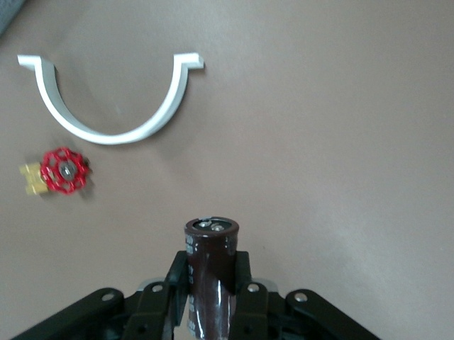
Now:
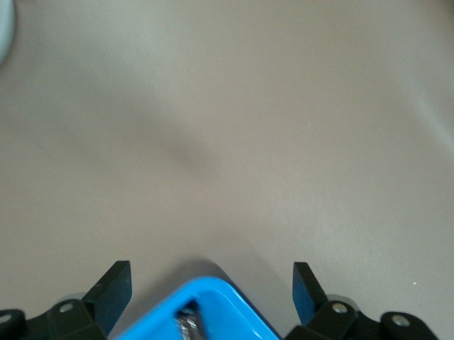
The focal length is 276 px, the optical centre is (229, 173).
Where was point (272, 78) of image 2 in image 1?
[417, 196]
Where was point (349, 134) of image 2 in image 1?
out of view
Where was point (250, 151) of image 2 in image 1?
[375, 258]
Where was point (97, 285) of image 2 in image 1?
on the gripper
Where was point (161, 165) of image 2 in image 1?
[284, 251]
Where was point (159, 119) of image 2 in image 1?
[295, 209]
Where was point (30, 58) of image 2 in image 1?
[189, 128]
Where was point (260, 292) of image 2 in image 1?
out of view
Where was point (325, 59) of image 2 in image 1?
out of view
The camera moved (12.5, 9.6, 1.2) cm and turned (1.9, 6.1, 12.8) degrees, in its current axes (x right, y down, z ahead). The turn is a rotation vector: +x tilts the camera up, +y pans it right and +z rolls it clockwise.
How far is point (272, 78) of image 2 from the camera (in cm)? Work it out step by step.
Same point in image 1: (417, 196)
Lens distortion: small
Corrected for the turn = (417, 196) rotated by (-1.9, -6.1, -12.8) degrees = (378, 167)
Parallax in x = 378 - 272 = 106 px
Pixels from centre = 378 - 229 = 149 px
Depth = (focal length × move right - pixels from centre × move ahead) / parallax = (276 × 12.5 - 149 × 1.2) / 106 = (3450 - 178.8) / 106 = 3271.2 / 106 = 30.9 cm
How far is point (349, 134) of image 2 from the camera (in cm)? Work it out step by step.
Same point in image 1: out of view, so can't triangulate
Depth ≈ 31.1 cm
